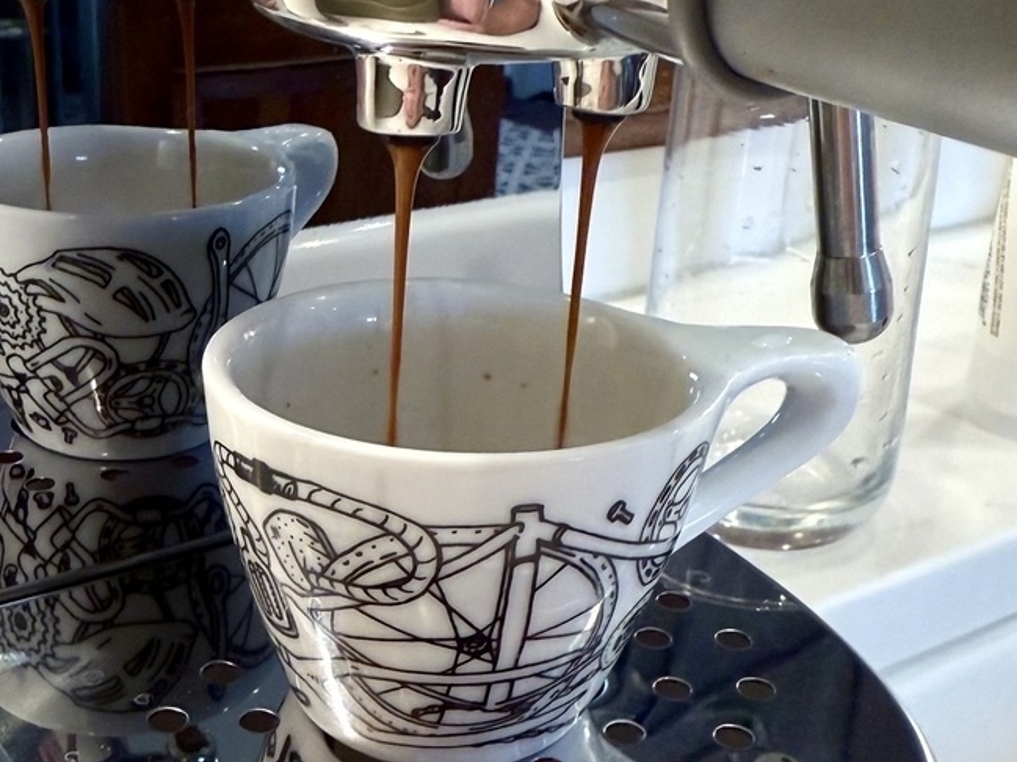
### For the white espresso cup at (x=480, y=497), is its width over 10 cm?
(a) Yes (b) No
b

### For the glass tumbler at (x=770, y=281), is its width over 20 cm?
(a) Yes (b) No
b

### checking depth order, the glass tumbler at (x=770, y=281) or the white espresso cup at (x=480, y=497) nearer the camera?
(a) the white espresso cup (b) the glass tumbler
a

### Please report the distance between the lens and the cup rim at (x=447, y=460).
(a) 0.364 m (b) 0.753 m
a

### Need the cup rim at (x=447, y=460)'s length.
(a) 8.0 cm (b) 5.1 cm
a

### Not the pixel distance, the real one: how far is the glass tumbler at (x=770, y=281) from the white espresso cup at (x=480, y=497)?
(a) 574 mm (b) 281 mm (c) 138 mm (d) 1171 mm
b

